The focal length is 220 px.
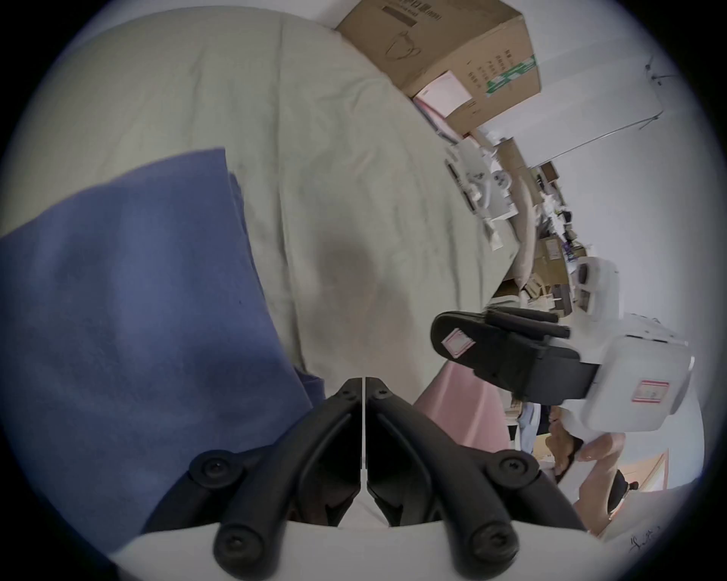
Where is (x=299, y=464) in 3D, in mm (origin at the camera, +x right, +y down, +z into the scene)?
(-19, 50, 47)

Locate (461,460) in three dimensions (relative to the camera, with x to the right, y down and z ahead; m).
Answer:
(0.028, 0.048, 0.045)

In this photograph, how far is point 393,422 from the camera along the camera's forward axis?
68 mm

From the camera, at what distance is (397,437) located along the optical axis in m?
0.063

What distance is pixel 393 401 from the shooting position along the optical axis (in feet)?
0.260

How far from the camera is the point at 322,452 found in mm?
58

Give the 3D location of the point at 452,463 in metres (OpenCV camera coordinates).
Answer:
(0.025, 0.048, 0.044)

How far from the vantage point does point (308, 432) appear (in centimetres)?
6.2

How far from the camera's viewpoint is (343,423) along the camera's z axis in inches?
2.80

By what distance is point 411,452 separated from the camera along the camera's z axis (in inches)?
2.14

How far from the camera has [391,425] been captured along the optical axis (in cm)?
6.8

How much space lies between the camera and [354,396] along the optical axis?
85 millimetres
